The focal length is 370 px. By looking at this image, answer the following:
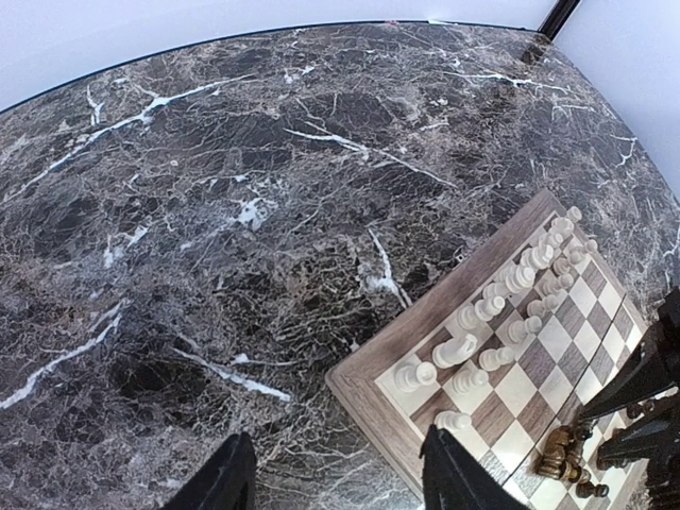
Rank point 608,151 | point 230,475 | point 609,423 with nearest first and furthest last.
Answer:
point 230,475 → point 609,423 → point 608,151

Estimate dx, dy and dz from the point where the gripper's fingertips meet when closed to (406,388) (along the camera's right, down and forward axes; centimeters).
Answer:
(4.4, 2.8, 12.1)

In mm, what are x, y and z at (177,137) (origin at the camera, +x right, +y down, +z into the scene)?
(-138, -107, 296)

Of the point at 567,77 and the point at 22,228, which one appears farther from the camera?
the point at 567,77

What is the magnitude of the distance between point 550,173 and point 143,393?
18.24 inches

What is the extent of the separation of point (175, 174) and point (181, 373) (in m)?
0.161

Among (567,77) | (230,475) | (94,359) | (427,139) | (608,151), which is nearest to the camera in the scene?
(230,475)

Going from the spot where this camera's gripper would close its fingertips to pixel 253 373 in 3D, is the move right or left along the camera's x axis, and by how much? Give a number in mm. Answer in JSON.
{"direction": "left", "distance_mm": 54}

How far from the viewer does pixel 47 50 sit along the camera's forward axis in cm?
27.6

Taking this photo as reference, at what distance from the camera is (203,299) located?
245mm

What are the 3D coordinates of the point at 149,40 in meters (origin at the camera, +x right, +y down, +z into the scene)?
(-0.218, -0.258, 0.346)

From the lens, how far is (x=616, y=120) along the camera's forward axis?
50.1 centimetres

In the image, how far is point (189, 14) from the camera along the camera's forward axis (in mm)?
343

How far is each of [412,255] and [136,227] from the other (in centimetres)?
22.1

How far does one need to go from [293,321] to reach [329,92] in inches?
9.41

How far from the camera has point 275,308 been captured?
0.827ft

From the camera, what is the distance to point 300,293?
0.260m

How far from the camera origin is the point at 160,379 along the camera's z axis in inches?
8.51

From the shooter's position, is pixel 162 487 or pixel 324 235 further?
pixel 324 235

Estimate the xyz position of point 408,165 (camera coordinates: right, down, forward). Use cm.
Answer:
(7.2, -8.6, 33.0)

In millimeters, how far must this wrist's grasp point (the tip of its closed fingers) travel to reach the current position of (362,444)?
151

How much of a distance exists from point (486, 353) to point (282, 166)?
0.719ft

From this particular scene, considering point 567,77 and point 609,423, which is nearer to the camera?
point 609,423

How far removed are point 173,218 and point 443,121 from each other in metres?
0.292

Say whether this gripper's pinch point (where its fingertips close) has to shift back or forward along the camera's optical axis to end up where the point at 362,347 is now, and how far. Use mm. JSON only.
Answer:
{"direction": "forward", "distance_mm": 135}

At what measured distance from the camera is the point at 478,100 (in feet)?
1.322

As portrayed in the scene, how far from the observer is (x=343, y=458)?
8.56 inches
